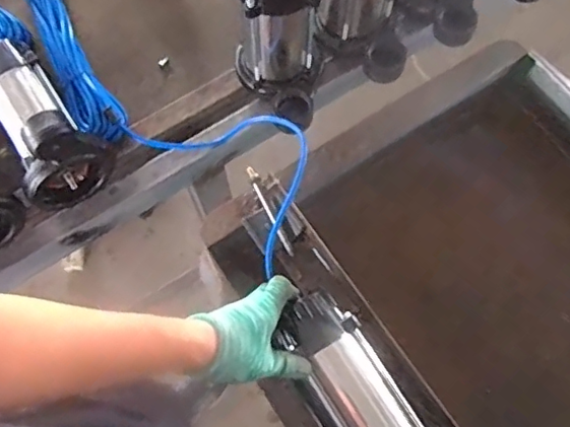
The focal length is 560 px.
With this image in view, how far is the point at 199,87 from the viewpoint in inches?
32.30

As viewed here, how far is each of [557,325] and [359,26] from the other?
524 millimetres

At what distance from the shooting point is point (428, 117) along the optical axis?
83.3 cm

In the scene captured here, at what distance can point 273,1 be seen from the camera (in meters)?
0.640

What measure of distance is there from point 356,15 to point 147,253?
946 millimetres

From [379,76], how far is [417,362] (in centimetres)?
46.3

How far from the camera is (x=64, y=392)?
44.0cm

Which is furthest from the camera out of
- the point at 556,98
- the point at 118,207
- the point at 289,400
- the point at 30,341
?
the point at 556,98

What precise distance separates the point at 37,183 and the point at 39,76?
162 millimetres

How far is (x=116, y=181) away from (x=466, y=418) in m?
0.651

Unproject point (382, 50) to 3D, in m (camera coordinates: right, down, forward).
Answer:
(0.132, -0.229, 0.808)

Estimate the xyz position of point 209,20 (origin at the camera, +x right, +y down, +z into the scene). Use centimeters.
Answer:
(-12.0, -29.8, 86.3)

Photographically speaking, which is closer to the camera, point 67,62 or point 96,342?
point 96,342

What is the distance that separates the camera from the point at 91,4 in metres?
0.874

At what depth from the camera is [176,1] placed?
2.885 ft

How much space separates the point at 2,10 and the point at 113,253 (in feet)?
2.664

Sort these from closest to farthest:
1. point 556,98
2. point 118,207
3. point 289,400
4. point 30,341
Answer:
1. point 30,341
2. point 289,400
3. point 118,207
4. point 556,98

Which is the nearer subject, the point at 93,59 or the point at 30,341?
the point at 30,341

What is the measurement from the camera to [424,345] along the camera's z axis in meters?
0.940

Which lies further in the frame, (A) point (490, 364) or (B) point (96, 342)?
(A) point (490, 364)

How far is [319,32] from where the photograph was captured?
83.4 cm

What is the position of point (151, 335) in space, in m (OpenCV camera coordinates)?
(-0.117, 0.105, 0.479)

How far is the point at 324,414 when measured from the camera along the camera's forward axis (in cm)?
58.7
